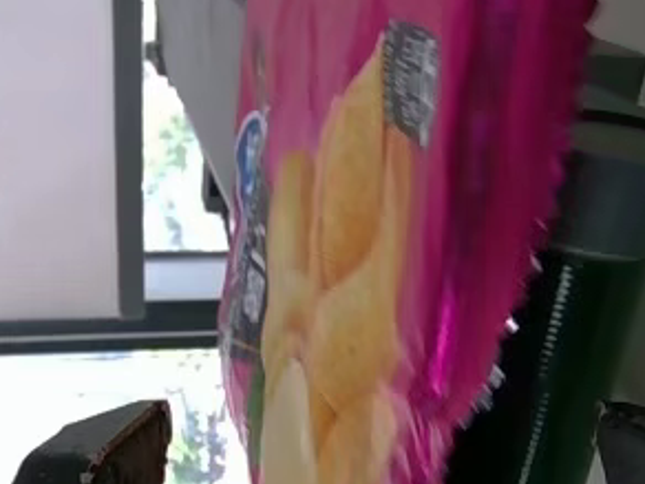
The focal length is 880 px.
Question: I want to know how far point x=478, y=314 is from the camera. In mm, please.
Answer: Along the camera's viewing axis, point x=478, y=314 is 83 millimetres out.

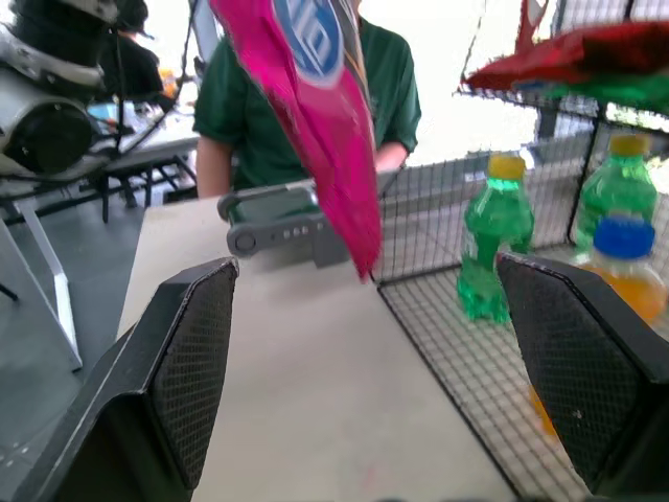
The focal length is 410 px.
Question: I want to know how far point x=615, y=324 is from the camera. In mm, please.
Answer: Along the camera's viewing axis, point x=615, y=324 is 64 millimetres out.

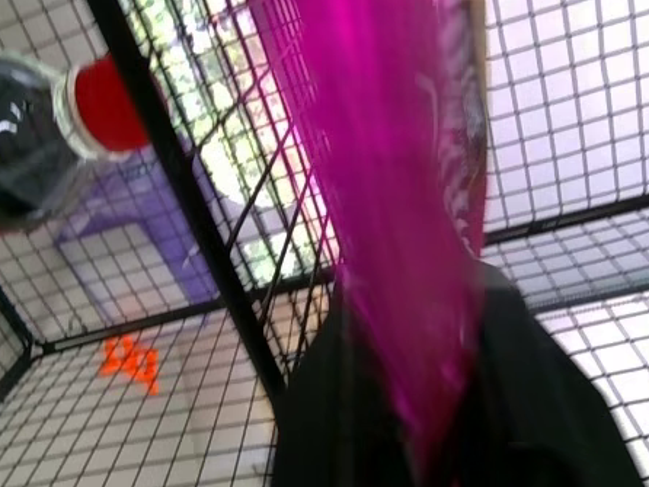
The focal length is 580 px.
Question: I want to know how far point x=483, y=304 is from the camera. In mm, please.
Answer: Along the camera's viewing axis, point x=483, y=304 is 69 millimetres out.

